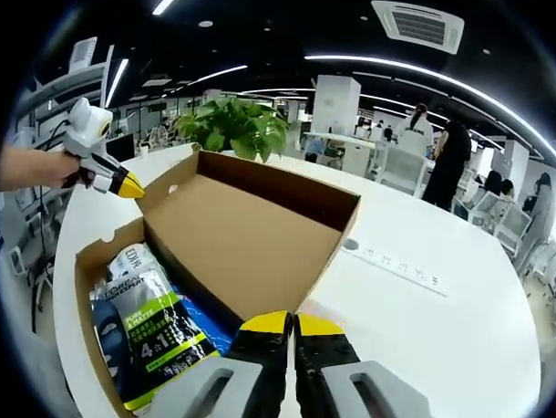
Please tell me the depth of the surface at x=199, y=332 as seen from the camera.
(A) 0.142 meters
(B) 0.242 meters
(A) 0.142 meters
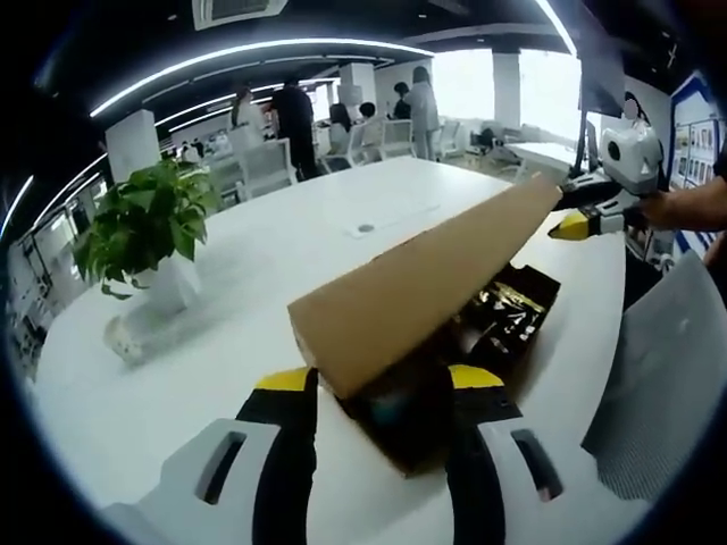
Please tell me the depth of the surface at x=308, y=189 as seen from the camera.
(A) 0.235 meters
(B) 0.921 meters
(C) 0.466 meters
(B) 0.921 meters
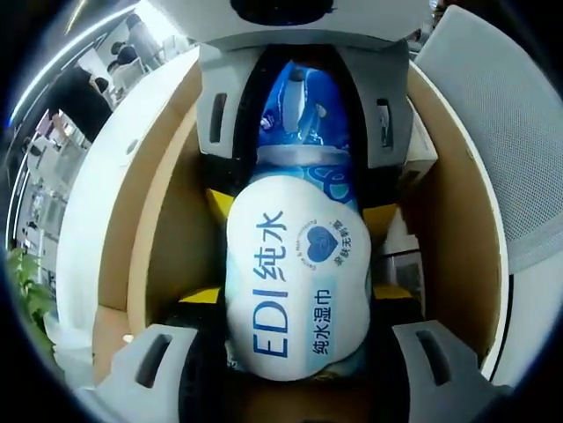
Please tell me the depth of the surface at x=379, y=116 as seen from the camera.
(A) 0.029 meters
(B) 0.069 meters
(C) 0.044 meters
(B) 0.069 meters
